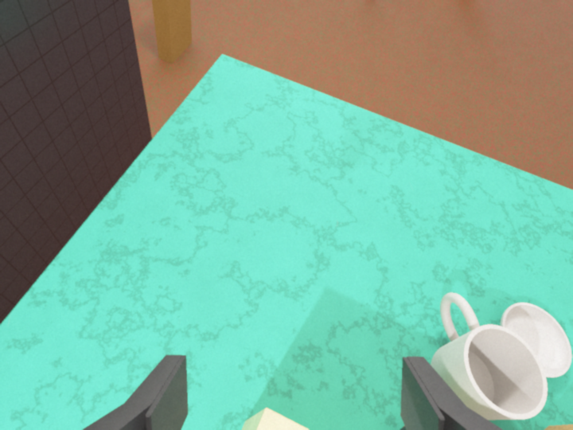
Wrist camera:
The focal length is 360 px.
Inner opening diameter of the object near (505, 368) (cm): 7.1
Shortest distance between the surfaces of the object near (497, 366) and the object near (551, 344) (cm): 2.6
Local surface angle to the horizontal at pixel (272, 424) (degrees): 0
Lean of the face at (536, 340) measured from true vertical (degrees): 90
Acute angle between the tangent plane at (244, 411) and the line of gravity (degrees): 90
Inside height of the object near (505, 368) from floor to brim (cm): 6.2
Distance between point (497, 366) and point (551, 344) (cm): 9.6
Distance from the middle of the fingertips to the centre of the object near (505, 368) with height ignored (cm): 23.5
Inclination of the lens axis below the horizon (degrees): 56
